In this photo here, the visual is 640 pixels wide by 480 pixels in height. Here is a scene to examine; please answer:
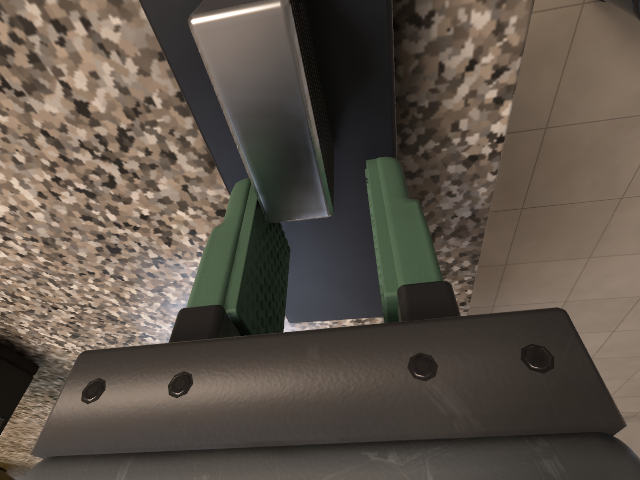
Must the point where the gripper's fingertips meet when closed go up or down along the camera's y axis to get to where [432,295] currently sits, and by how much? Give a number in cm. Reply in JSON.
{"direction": "down", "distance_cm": 2.2}

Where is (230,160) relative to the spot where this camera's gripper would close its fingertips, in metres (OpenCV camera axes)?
(-0.036, -0.020, 0.008)

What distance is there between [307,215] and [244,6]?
0.186 ft

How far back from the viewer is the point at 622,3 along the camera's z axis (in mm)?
613

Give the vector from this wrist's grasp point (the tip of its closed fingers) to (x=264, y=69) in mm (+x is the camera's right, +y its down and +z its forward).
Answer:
(-14, -27, -51)

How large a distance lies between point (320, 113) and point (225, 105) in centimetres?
2.8

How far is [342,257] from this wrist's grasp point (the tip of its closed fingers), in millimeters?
52

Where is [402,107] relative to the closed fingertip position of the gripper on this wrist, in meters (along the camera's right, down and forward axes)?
(0.033, -0.044, 0.020)

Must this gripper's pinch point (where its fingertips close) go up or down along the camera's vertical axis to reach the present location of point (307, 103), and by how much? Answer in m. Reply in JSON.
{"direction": "up", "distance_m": 0.022}

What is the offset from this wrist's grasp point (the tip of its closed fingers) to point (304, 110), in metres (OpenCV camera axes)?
(-0.005, -0.020, -0.044)

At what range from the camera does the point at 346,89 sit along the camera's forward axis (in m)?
0.117

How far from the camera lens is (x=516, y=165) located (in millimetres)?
1088

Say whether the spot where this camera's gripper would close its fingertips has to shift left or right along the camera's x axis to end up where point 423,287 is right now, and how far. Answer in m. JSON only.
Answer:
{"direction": "right", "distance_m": 0.020}

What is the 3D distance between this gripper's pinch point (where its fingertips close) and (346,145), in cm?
2.5

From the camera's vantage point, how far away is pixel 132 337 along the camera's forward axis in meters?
0.306

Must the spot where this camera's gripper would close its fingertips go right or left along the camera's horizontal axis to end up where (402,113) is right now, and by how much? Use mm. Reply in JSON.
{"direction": "right", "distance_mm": 33}

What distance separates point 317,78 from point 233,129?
31 millimetres

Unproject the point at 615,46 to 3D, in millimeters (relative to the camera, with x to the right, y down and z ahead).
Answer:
(685, -449, 842)

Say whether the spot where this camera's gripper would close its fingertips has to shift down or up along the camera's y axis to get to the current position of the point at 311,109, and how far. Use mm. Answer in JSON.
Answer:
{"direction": "up", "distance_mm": 21}

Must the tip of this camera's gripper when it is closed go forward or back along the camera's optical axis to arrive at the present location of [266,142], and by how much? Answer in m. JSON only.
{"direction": "back", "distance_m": 0.037}
